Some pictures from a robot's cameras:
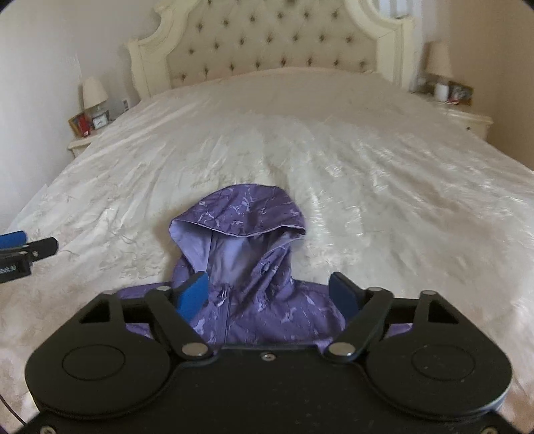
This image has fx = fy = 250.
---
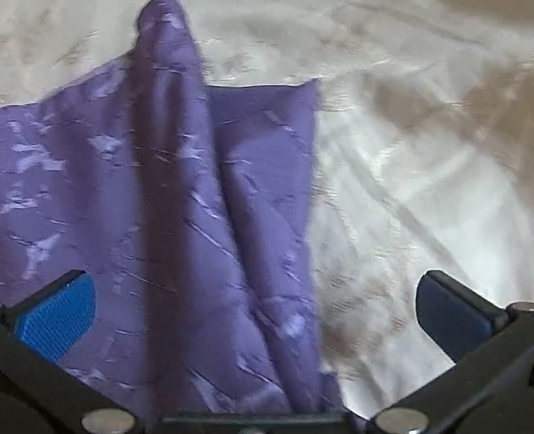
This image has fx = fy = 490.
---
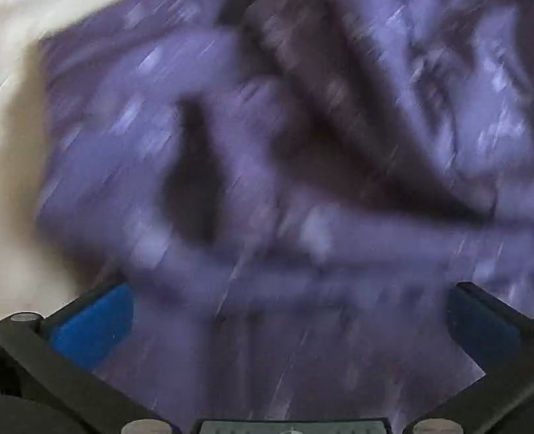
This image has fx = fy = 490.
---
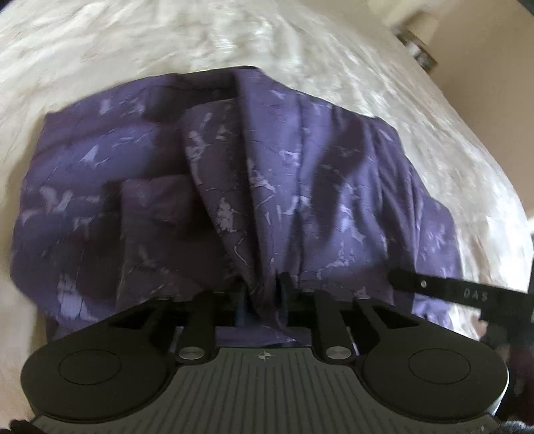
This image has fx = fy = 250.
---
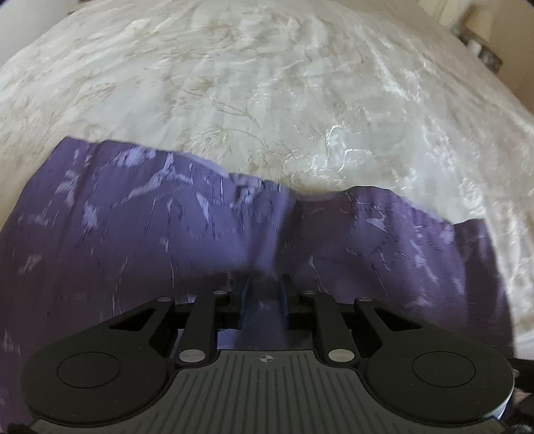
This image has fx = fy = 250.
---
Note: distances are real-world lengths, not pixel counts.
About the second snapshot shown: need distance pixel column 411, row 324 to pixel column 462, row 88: Around 10.1 centimeters
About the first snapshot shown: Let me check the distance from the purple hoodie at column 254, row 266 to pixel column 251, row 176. Around 28.1 centimeters
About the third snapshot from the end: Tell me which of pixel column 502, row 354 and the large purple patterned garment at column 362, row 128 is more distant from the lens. The large purple patterned garment at column 362, row 128
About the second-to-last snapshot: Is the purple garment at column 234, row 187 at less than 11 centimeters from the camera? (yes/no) No
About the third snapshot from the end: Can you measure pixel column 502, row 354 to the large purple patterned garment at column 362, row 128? Around 14.6 centimeters
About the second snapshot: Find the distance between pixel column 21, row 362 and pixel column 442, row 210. Around 16.8 centimeters
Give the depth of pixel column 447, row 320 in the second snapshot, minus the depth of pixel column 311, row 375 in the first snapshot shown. 6.5 centimeters
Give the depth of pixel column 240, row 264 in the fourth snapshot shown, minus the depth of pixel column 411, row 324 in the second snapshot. -5.7 centimeters
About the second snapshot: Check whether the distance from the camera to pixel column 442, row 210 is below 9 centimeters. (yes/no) No
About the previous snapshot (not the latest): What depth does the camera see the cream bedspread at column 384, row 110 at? Around 36.5 centimeters
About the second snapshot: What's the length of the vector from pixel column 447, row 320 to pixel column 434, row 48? Around 14.8 centimeters
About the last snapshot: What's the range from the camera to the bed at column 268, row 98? Around 25.3 centimeters
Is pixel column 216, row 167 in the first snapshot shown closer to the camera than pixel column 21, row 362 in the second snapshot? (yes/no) No
